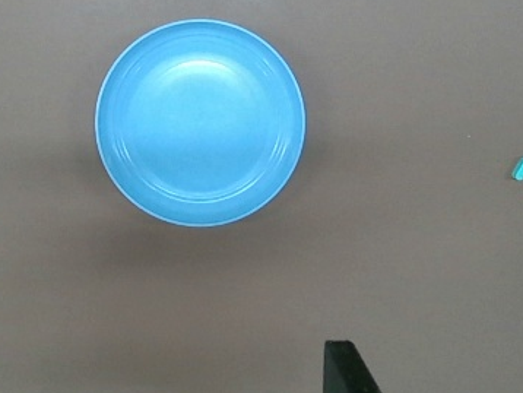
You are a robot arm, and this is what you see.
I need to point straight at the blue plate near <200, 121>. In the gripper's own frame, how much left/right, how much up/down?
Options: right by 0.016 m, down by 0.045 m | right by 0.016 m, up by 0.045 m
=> right by 0.016 m, up by 0.045 m
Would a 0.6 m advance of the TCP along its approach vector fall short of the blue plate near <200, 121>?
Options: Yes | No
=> No
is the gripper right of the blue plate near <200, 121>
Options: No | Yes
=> No
